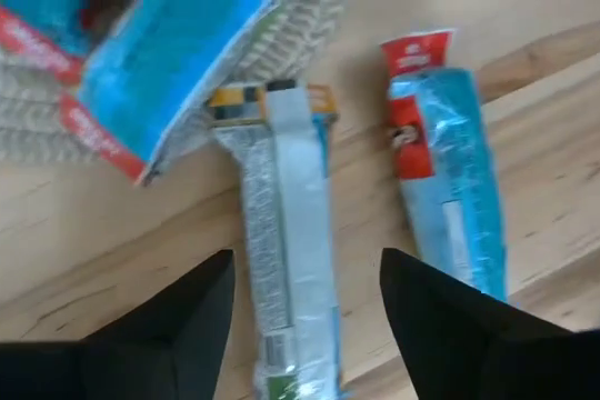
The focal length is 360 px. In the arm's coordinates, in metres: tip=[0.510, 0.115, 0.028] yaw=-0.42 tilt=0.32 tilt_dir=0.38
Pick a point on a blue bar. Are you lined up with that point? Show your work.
Blue bar: pixel (450, 177)
Going straight down, the gripper lands at: (299, 255)
Gap right in the image ≈ 0.052 m
Gap up in the image ≈ 0.025 m
Image right, in the arm's axes = (cos(yaw), sin(yaw)) = (cos(-0.42), sin(-0.42)) = (0.913, -0.408)
Image up, in the arm's axes = (-sin(yaw), cos(yaw)) = (0.408, 0.913)
Move = gap right × image right + gap up × image up = 0.052 × (0.913, -0.408) + 0.025 × (0.408, 0.913) = (0.058, 0.002) m
Target = tip + move = (0.510, 0.115) + (0.058, 0.002) = (0.568, 0.117) m
Length of the move = √(0.058² + 0.002²) = 0.058 m
Lined up (within 0.02 m)? 0.058 ≥ 0.02, so no
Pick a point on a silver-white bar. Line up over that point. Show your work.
Silver-white bar: pixel (288, 240)
Going straight down, the gripper lands at: (299, 255)
Gap right in the image ≈ -0.004 m
Gap up in the image ≈ 0.006 m
Image right, in the arm's axes = (cos(yaw), sin(yaw)) = (cos(-0.42), sin(-0.42)) = (0.913, -0.408)
Image up, in the arm's axes = (-sin(yaw), cos(yaw)) = (0.408, 0.913)
Move = gap right × image right + gap up × image up = -0.004 × (0.913, -0.408) + 0.006 × (0.408, 0.913) = (-0.001, 0.007) m
Target = tip + move = (0.510, 0.115) + (-0.001, 0.007) = (0.509, 0.122) m
Length of the move = √((-0.001)² + 0.007²) = 0.007 m
Lined up before the move (within 0.02 m)? 0.007 < 0.02, so yes
